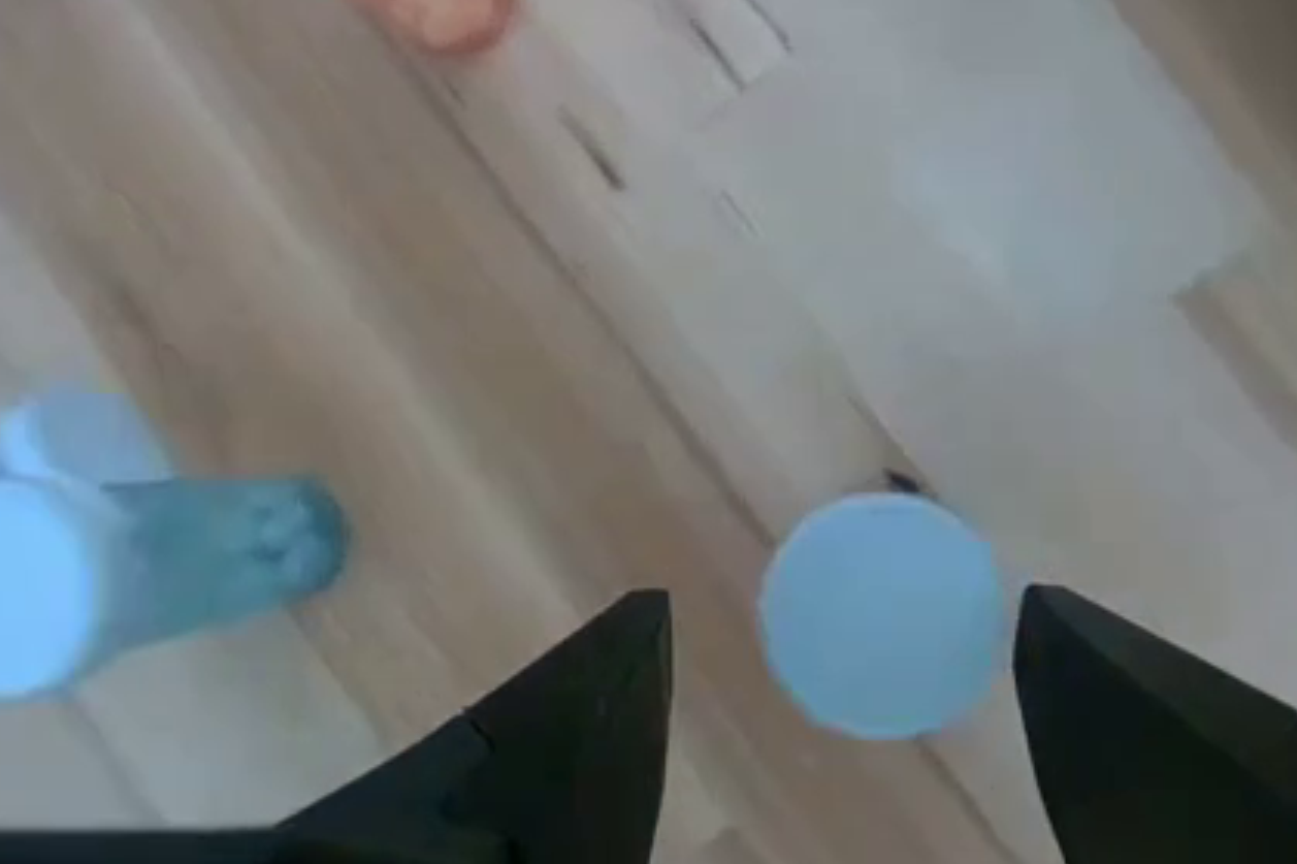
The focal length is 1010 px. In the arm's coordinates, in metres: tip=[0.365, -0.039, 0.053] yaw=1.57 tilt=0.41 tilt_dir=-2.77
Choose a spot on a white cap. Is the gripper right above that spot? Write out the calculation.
White cap: pixel (10, 562)
Where the gripper would land: (855, 621)
Gap right in the image ≈ -0.099 m
Gap up in the image ≈ 0.006 m
Image right, in the arm's axes = (cos(yaw), sin(yaw)) = (cos(1.57), sin(1.57)) = (0.001, 1.000)
Image up, in the arm's axes = (-sin(yaw), cos(yaw)) = (-1.000, 0.001)
Move = gap right × image right + gap up × image up = -0.099 × (0.001, 1.000) + 0.006 × (-1.000, 0.001) = (-0.006, -0.099) m
Target = tip + move = (0.365, -0.039) + (-0.006, -0.099) = (0.359, -0.138) m
Length of the move = √((-0.006)² + (-0.099)²) = 0.099 m
Lined up (within 0.02 m)? 0.099 ≥ 0.02, so no
